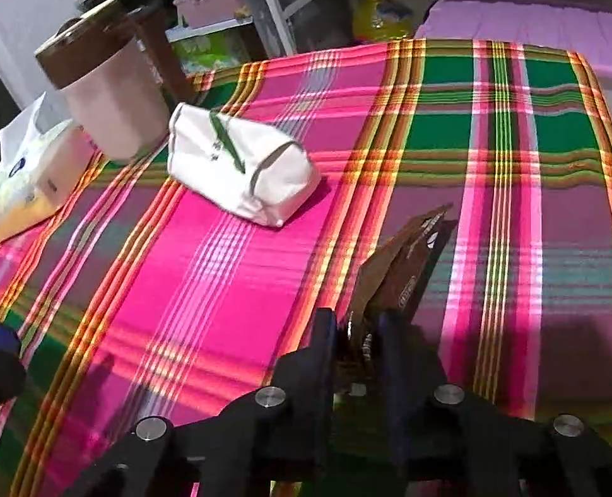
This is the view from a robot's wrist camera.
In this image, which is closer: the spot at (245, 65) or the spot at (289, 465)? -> the spot at (289, 465)
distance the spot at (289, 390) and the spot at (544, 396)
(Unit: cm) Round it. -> about 9 centimetres
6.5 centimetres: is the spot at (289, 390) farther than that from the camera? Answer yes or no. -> yes
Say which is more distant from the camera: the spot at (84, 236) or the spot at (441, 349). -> the spot at (84, 236)
